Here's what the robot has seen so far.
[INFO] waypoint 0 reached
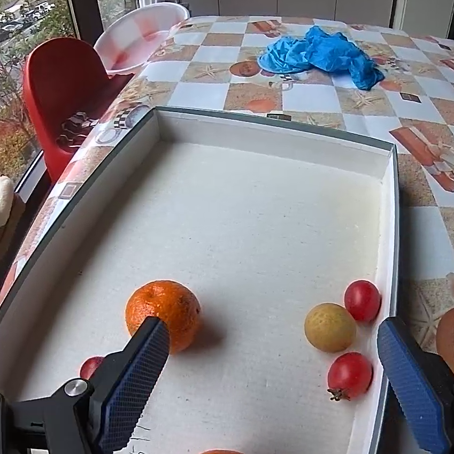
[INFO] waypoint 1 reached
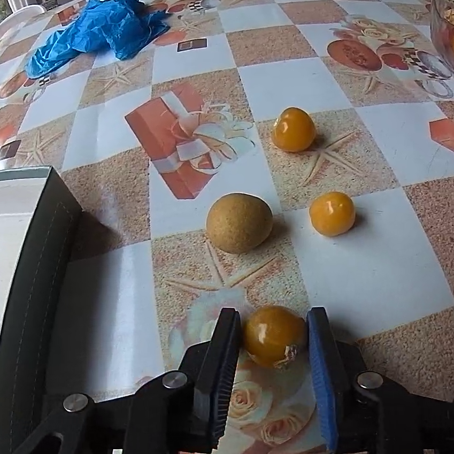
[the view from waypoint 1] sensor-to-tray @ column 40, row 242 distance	11.9 centimetres.
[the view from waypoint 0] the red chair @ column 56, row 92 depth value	68.3 centimetres.
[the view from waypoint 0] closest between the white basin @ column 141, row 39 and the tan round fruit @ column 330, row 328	The tan round fruit.
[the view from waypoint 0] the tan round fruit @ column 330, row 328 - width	2.5 centimetres.
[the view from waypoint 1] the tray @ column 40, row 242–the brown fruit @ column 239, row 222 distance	9.0 centimetres.
